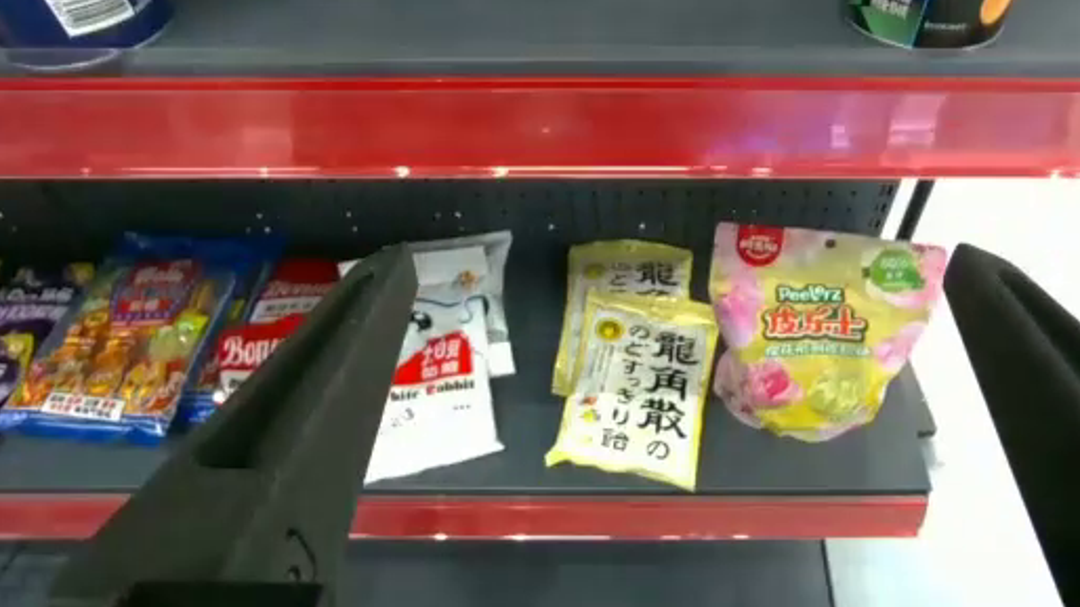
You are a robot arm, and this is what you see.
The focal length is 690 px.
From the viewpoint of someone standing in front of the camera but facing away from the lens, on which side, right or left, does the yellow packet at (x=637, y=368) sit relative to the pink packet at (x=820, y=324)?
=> left
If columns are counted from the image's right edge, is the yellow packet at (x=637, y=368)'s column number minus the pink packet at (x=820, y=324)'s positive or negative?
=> positive
